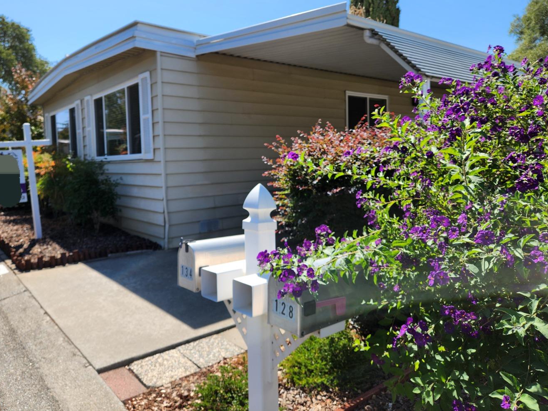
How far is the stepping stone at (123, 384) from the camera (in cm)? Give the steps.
Edge pixels: (100, 373), (147, 390)
Real size ≈ 33.1 cm
Size in the image = sqrt((147 - 100)^2 + (390 - 373)^2) = 50 px
Focal length ≈ 430 px
Distance from the camera = focal length * real size / size in the image = 430 * 33.1 / 50 = 284.7 cm
